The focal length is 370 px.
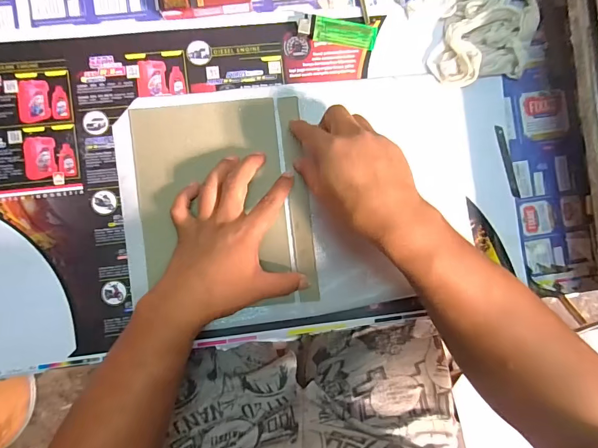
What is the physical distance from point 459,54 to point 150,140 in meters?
0.328

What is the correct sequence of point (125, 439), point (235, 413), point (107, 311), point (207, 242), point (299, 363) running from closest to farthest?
point (125, 439) → point (207, 242) → point (107, 311) → point (235, 413) → point (299, 363)

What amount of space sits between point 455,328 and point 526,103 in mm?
275

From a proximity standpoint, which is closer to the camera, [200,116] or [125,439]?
[125,439]

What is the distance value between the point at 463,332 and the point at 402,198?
0.371 feet

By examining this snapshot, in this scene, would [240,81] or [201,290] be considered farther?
[240,81]

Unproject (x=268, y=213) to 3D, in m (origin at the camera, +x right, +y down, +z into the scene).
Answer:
(-0.029, -0.010, 0.350)

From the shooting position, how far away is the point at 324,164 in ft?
1.016

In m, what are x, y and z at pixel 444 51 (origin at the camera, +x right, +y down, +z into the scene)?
(0.153, -0.182, 0.391)

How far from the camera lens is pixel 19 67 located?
362 mm

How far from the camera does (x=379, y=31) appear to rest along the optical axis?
391 mm

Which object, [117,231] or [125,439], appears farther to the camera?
[117,231]

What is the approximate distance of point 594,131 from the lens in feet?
1.122

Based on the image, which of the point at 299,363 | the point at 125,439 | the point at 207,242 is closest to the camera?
the point at 125,439

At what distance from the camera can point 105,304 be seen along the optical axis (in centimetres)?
36.8

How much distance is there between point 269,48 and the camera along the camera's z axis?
382mm

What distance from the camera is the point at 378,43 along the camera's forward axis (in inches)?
15.38

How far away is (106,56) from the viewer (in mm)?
368

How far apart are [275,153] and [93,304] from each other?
0.234m

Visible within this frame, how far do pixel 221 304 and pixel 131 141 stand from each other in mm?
191

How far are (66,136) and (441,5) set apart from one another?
409 millimetres

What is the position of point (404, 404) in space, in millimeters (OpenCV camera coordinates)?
(117, 201, 418)

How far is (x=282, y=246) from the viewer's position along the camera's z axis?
39.1 centimetres
